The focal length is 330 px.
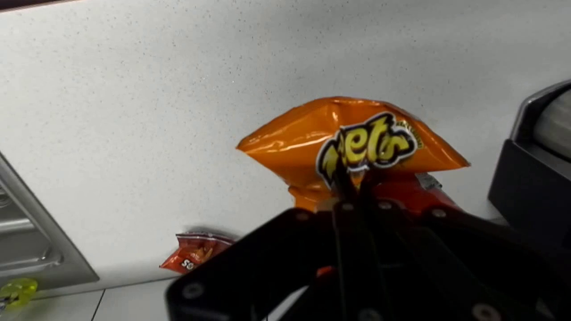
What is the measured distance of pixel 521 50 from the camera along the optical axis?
53.9 cm

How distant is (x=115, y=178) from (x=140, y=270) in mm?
286

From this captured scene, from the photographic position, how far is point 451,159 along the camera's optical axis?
0.15 m

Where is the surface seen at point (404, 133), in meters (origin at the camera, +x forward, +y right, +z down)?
(0.145, 0.052, -0.010)

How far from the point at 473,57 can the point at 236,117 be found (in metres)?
0.41

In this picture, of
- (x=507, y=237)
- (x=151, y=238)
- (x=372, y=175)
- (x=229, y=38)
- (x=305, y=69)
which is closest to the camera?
(x=507, y=237)

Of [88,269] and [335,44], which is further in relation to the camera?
[88,269]

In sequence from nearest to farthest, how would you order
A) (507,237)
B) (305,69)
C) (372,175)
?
1. (507,237)
2. (372,175)
3. (305,69)

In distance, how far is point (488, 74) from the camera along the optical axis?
21.99 inches

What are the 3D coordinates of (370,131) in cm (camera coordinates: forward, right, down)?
(14.5, 3.6, -1.1)

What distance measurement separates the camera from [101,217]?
0.68 metres

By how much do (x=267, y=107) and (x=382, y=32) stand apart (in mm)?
218

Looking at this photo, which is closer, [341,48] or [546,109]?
[341,48]

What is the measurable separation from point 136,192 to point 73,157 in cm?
12.6

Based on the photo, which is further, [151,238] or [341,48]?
[151,238]

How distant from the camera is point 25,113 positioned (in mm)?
533

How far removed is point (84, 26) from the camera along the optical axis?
0.47 m

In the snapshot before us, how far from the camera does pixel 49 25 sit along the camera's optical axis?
0.46 m

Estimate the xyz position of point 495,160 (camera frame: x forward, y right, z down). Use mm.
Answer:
(673, 428, 8)

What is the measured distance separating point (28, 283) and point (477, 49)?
1.05 meters

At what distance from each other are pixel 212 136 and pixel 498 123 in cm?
53.8

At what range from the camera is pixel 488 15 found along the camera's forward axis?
1.645 ft

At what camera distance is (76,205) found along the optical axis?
65.4 centimetres
